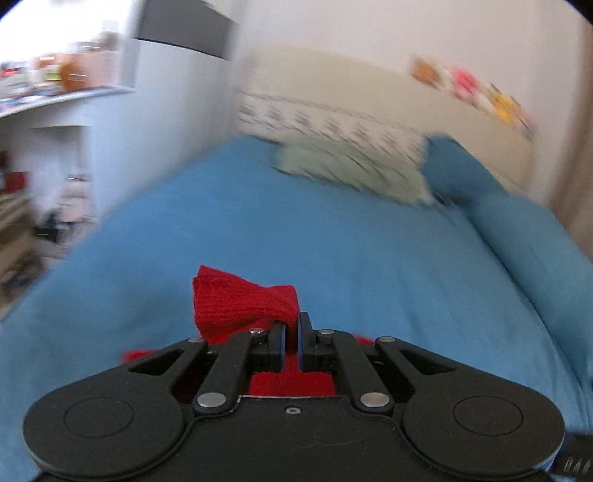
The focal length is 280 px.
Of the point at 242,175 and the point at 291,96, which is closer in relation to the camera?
the point at 242,175

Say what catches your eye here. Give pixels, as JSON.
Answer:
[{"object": "cluttered shelf", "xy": [55, 92]}]

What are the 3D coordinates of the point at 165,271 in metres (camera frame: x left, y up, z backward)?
(0.229, -0.031, -0.454)

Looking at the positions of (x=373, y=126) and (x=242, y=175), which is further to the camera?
(x=373, y=126)

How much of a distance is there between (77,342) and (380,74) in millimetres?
1571

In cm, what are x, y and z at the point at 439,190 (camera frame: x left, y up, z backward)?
(-73.4, 31.7, -121.6)

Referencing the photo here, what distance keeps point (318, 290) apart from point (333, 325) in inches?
3.42

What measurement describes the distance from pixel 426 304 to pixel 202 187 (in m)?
0.670

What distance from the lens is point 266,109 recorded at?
1288mm

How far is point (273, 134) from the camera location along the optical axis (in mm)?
1331

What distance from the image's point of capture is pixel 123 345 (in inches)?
12.29

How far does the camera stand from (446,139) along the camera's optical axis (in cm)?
120.3

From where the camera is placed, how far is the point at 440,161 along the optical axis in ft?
3.982

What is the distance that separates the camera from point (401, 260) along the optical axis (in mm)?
674

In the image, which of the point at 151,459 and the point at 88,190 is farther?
the point at 88,190

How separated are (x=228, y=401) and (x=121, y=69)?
0.873 meters

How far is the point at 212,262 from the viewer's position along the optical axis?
1.674ft

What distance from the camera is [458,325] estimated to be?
49.5 cm
